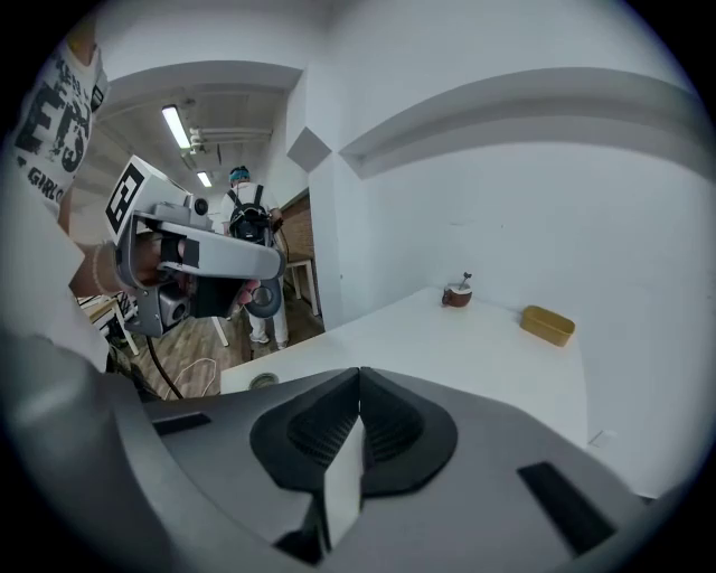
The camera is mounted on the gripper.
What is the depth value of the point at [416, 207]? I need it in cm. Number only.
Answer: 73.9
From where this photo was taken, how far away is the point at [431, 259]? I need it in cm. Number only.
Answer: 74.5
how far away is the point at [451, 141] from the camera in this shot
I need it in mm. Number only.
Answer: 508
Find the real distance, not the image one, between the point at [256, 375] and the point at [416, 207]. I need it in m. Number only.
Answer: 0.865
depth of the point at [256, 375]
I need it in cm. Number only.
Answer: 31.3
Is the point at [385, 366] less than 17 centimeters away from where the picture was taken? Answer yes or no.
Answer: no
